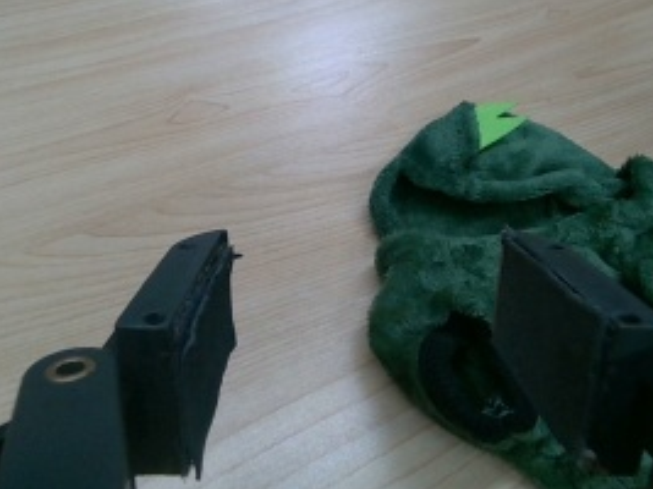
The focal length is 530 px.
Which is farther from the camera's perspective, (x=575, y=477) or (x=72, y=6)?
(x=72, y=6)

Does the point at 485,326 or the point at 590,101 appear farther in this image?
the point at 590,101

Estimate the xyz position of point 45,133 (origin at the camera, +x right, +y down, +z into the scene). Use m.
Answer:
(-0.133, -0.053, 0.245)

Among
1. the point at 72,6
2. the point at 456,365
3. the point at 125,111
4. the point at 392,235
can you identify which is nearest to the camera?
the point at 456,365

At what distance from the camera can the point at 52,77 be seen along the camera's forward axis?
0.268 m

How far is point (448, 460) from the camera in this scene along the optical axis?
18.4cm

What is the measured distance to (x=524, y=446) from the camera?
176 mm

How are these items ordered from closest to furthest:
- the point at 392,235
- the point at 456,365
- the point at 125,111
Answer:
the point at 456,365 < the point at 392,235 < the point at 125,111

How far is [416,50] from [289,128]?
107 millimetres

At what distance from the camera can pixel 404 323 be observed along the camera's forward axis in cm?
18.6

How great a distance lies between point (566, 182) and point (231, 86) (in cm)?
17.1

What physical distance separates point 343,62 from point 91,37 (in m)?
0.142

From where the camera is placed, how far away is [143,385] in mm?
70

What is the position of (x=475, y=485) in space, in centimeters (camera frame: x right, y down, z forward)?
(5.0, 8.1, 18.0)

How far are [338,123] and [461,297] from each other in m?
0.129

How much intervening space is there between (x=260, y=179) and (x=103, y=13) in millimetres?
156

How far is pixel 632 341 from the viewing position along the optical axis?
0.070 m

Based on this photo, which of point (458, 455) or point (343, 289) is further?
point (343, 289)

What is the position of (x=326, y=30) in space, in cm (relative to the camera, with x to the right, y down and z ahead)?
(0.0, -12.9, 31.9)

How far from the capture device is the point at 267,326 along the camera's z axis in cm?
20.4

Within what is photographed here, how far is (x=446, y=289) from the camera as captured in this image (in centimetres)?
19.0

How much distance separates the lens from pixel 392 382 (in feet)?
0.648

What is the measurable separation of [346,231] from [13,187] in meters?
0.146
